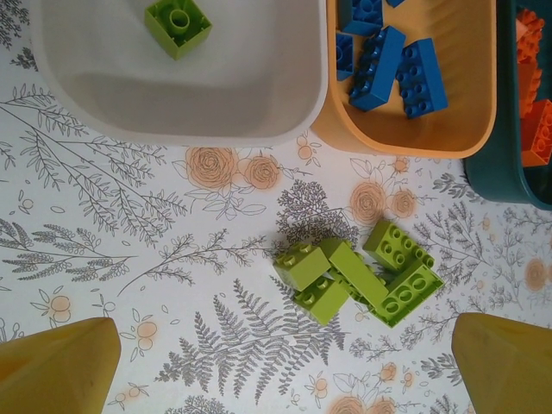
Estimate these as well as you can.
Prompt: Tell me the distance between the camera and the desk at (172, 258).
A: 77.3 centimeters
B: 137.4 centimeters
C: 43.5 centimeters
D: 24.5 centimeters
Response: D: 24.5 centimeters

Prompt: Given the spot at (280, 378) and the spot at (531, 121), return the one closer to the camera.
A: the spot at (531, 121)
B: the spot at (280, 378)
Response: B: the spot at (280, 378)

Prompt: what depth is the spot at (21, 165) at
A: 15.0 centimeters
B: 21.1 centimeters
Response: B: 21.1 centimeters

